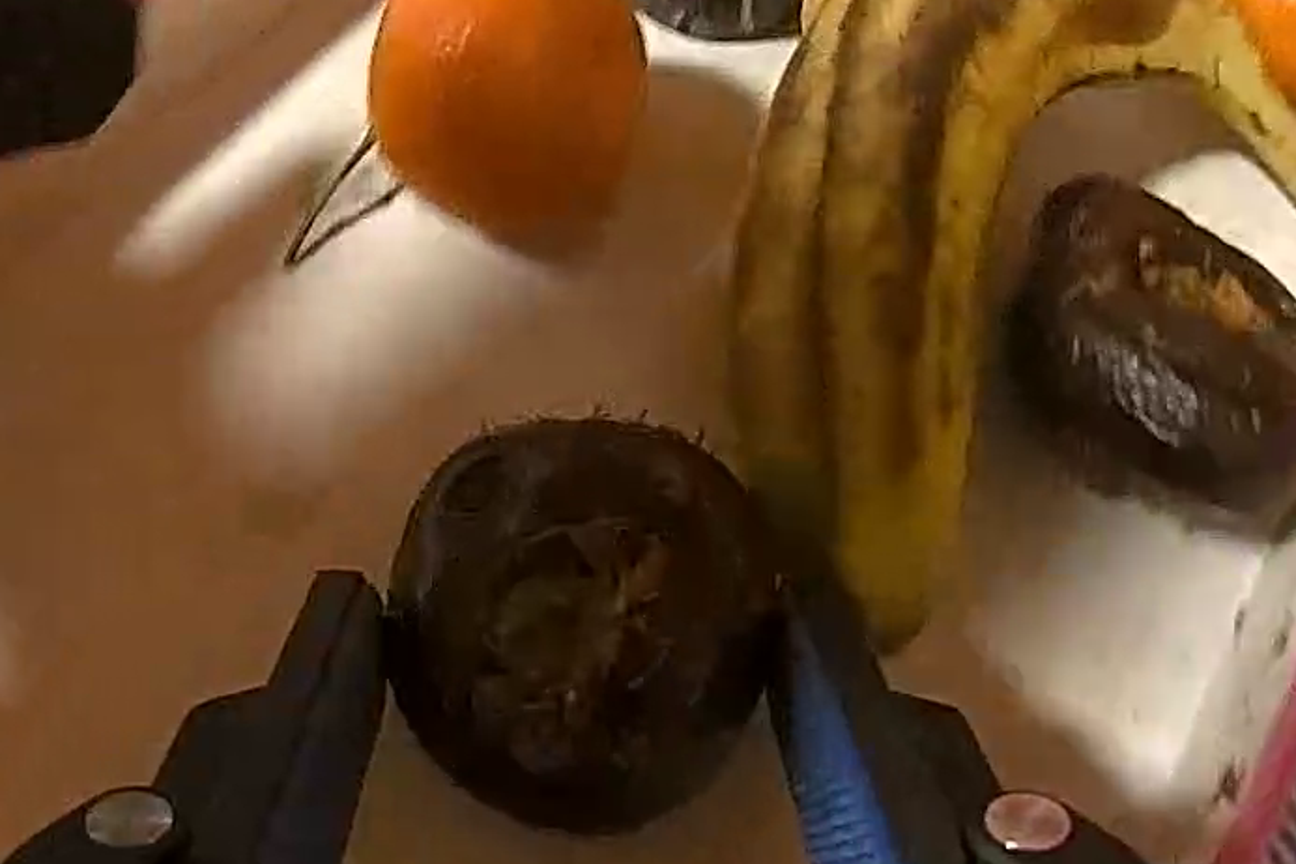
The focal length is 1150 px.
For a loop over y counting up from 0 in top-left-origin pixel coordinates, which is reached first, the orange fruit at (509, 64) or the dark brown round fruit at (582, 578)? The orange fruit.
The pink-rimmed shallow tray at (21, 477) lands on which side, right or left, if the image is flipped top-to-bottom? Left.
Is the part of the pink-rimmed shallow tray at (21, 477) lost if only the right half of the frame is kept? Yes.
